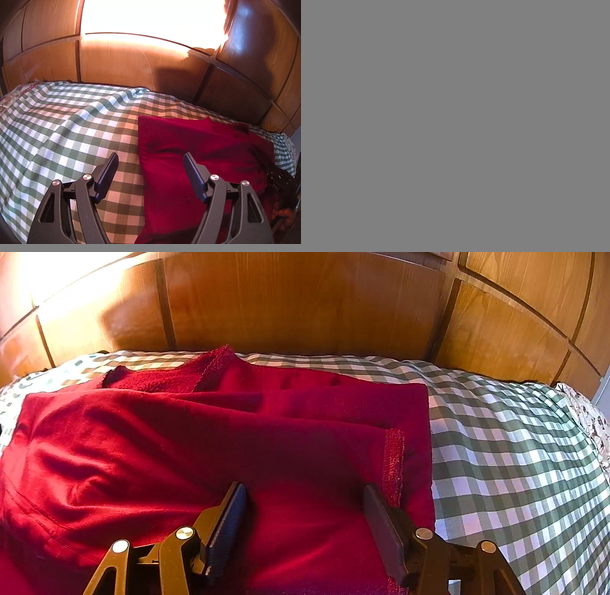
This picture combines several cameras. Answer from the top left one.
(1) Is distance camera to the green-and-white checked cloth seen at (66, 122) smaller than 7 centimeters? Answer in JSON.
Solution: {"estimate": false}
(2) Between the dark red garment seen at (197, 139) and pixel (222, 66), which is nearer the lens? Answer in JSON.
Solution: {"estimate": "dark red garment seen at (197, 139)"}
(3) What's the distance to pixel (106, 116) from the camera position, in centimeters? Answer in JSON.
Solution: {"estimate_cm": 20.2}
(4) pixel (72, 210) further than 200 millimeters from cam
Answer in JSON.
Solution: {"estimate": false}
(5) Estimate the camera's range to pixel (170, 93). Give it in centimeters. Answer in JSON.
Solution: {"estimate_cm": 36.1}
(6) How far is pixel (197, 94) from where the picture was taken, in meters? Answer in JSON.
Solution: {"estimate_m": 0.356}
